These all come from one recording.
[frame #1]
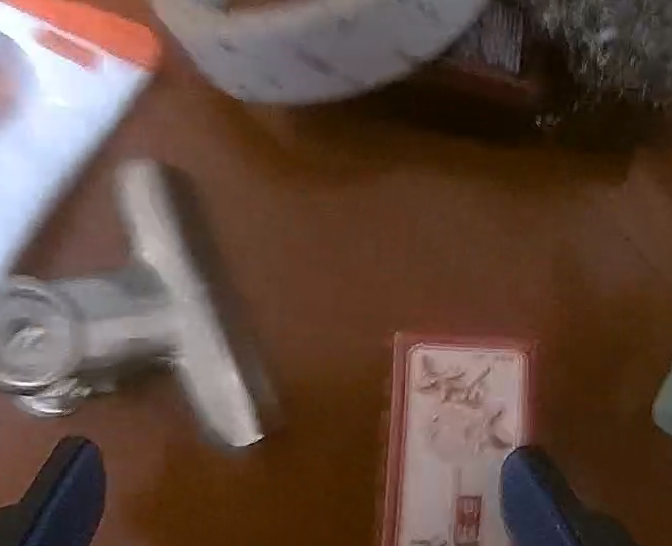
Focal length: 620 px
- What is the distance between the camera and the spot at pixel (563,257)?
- 6.6 inches.
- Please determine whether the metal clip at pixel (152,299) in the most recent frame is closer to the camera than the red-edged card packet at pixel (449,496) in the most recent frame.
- No.
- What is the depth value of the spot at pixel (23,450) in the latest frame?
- 6.0 inches.
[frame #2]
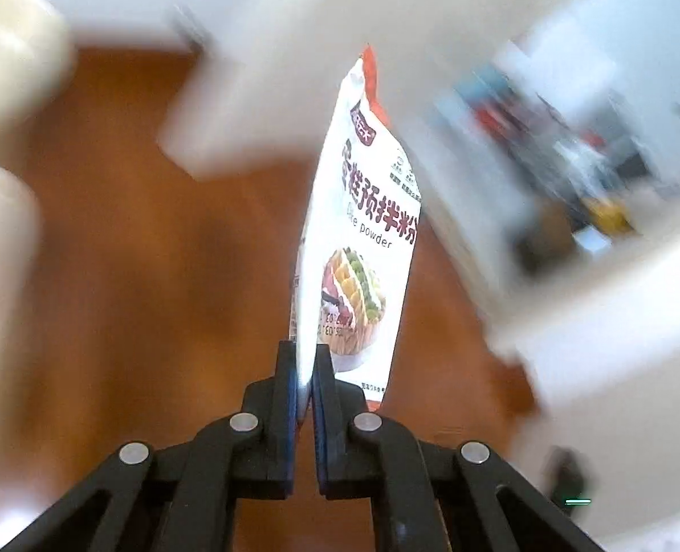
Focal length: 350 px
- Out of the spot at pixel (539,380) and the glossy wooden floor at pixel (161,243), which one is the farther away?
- The spot at pixel (539,380).
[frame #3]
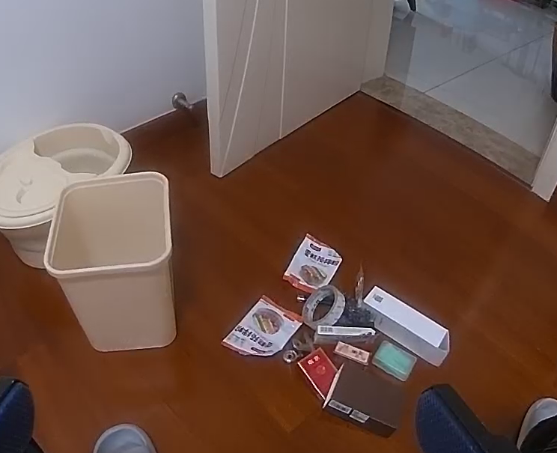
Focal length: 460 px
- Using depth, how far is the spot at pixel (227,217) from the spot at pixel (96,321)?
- 18.3 inches.
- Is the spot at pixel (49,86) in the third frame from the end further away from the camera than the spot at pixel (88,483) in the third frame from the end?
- Yes.
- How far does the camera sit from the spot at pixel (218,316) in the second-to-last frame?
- 17.8 inches.
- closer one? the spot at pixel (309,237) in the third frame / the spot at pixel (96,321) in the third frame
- The spot at pixel (96,321) in the third frame.
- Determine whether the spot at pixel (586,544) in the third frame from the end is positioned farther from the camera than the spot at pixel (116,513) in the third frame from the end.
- No.
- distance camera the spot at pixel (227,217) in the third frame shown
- 44.2 inches.
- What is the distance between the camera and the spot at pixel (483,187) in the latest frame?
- 52.2 inches.
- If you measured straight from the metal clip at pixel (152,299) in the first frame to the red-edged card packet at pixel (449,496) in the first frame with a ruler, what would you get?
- 3.3 inches.
